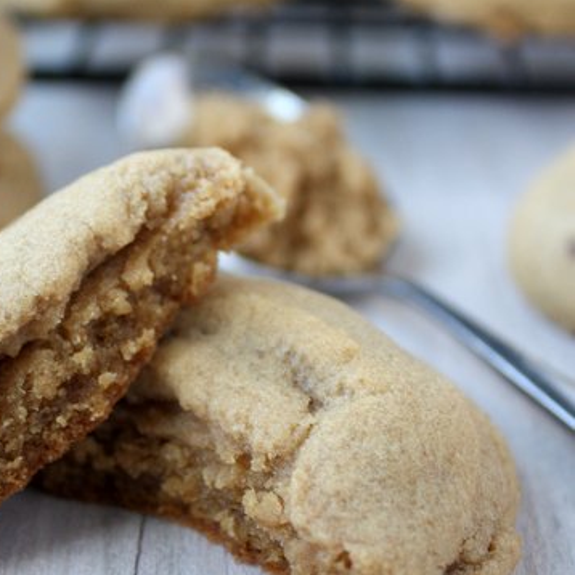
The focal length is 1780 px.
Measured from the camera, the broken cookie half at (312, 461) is 234 mm away.
